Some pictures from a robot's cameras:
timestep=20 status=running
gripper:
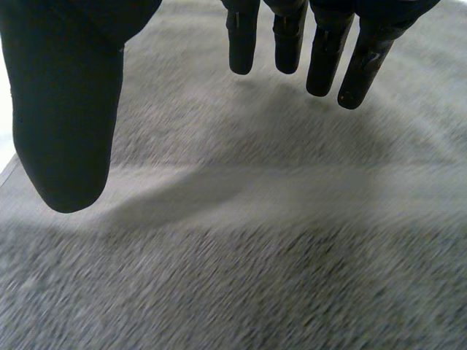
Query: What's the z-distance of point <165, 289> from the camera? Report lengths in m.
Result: 0.108
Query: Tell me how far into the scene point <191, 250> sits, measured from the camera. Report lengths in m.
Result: 0.117
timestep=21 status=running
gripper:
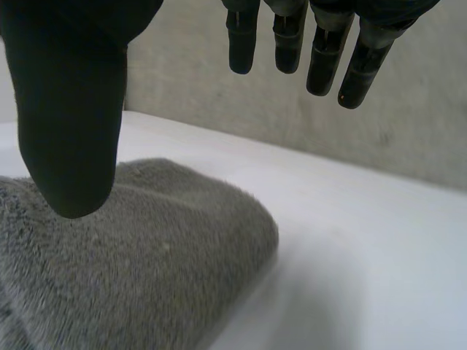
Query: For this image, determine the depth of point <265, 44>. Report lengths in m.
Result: 0.677
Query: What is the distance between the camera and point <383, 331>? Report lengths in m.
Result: 0.262
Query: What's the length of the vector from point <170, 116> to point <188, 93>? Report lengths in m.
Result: 0.101
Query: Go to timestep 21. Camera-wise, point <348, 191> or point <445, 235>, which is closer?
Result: point <445, 235>
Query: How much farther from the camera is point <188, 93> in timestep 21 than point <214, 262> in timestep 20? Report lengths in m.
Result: 0.711
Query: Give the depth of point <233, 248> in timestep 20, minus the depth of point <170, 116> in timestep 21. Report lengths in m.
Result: -0.762
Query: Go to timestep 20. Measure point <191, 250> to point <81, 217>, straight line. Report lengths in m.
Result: 0.053
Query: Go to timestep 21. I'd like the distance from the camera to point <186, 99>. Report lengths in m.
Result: 0.835
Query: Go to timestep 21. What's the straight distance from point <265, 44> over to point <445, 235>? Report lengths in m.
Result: 0.528
